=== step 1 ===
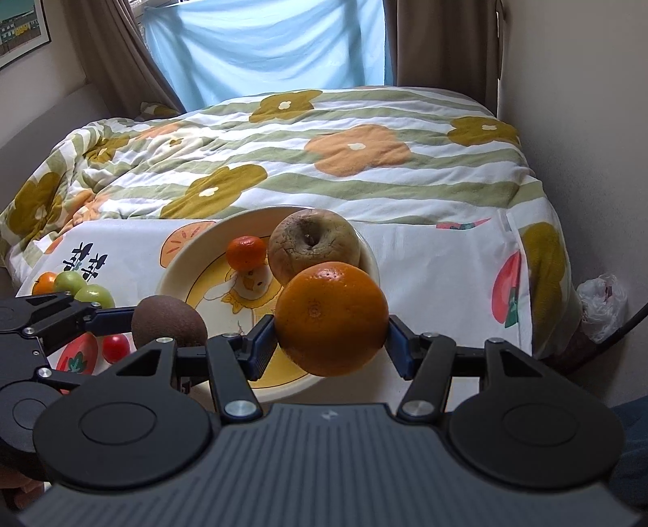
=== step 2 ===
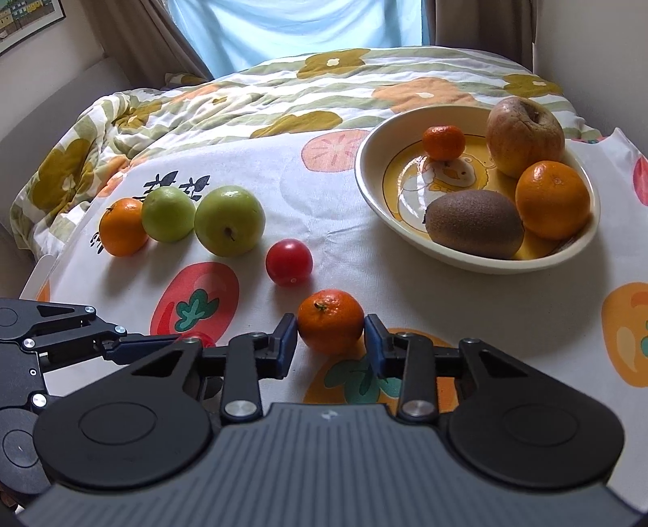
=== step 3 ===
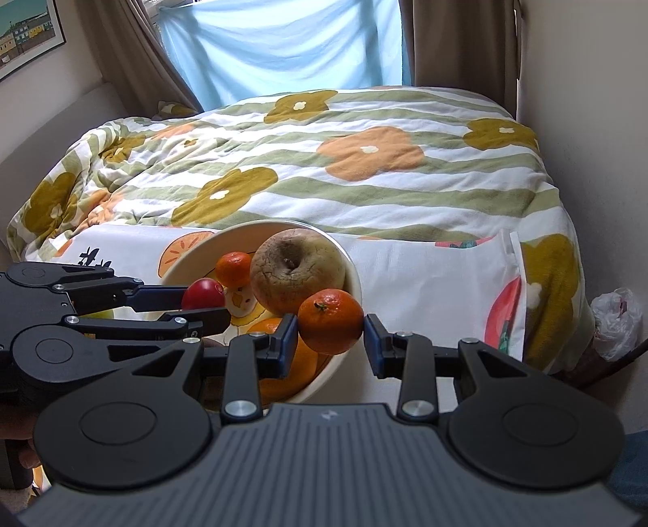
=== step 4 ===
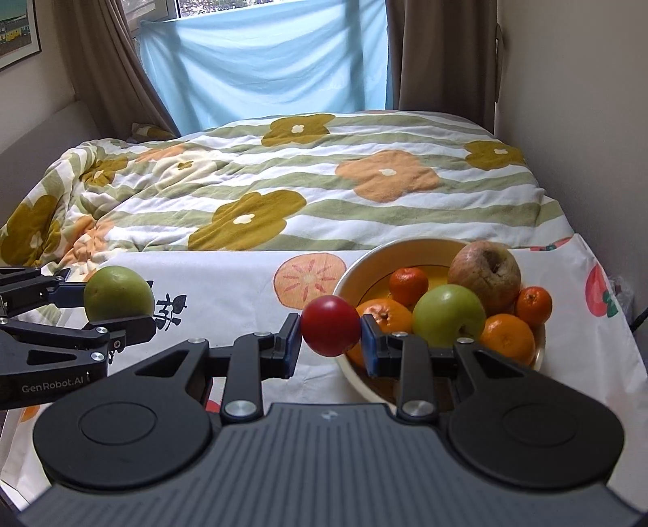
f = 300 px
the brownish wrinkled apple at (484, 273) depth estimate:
22.6 centimetres
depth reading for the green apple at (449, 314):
18.7 centimetres
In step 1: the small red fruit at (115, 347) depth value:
22.0 centimetres
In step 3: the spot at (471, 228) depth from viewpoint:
51.3 centimetres
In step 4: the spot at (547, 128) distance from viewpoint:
80.0 centimetres
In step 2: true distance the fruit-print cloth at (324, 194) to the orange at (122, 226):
19.1 centimetres
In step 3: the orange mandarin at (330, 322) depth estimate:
13.3 centimetres
